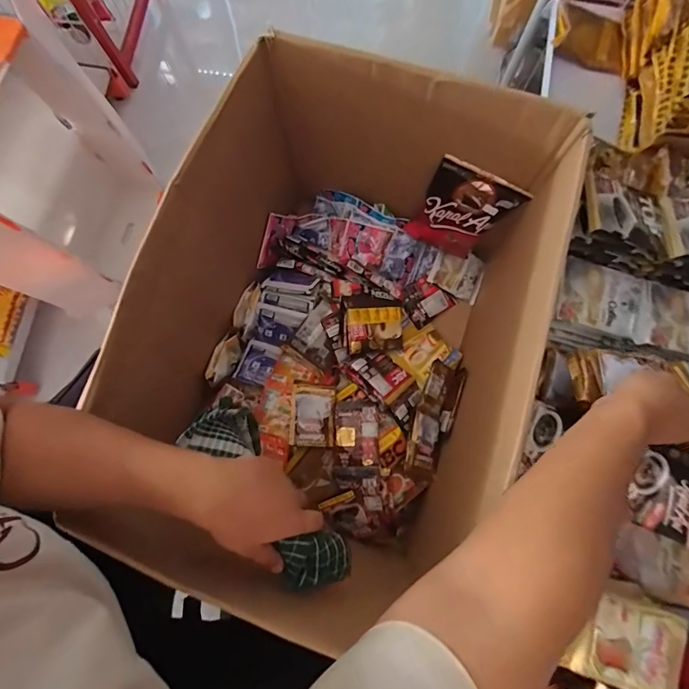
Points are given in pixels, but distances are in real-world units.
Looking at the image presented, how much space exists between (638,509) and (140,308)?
592 mm

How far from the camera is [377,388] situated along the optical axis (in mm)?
646

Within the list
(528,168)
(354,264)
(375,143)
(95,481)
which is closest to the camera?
(95,481)

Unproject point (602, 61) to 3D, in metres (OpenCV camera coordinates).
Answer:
(0.417, -0.458, 0.641)

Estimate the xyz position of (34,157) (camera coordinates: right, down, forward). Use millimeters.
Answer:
(-733, -442, 924)

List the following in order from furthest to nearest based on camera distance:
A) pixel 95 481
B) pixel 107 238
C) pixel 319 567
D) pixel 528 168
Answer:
pixel 107 238 → pixel 528 168 → pixel 319 567 → pixel 95 481

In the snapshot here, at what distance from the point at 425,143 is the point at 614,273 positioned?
12.19 inches

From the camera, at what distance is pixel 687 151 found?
535mm

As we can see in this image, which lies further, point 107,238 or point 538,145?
point 107,238

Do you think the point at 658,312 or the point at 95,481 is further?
the point at 658,312

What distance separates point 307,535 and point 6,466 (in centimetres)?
26.0

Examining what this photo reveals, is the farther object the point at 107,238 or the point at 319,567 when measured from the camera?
the point at 107,238

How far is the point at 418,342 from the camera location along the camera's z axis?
28.01 inches

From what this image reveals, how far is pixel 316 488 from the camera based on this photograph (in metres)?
0.617

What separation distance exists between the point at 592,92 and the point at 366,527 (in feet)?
2.573

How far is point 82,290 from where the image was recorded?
87.4cm

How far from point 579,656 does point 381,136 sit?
68.7cm

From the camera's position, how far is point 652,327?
0.464 m

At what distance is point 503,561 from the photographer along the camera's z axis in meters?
0.251

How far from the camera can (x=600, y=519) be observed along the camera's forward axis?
0.258 metres

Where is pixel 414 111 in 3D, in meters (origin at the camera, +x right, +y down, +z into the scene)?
(0.088, -0.297, 0.504)

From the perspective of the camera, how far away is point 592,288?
0.463 m

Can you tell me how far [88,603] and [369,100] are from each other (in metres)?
0.608
